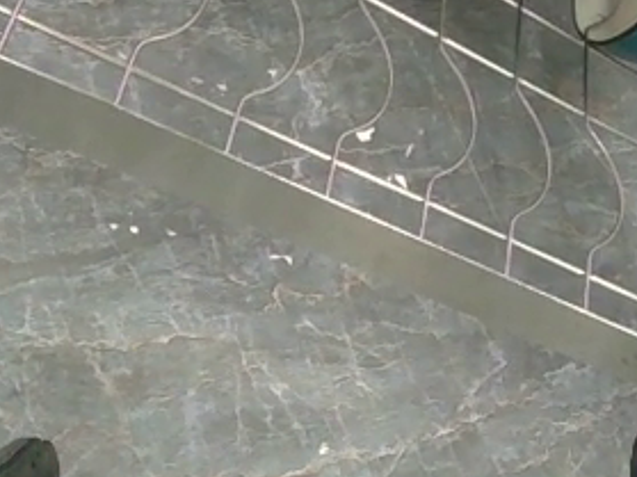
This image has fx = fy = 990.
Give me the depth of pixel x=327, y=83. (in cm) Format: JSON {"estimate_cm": 42.8}
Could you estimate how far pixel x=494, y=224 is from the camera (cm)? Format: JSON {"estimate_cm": 44.2}
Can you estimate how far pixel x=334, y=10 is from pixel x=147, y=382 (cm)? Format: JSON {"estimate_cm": 20.0}
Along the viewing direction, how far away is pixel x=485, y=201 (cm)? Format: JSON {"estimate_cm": 44.5}
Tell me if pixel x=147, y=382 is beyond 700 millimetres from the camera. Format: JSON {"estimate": false}
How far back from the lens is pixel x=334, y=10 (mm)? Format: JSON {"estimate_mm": 448}
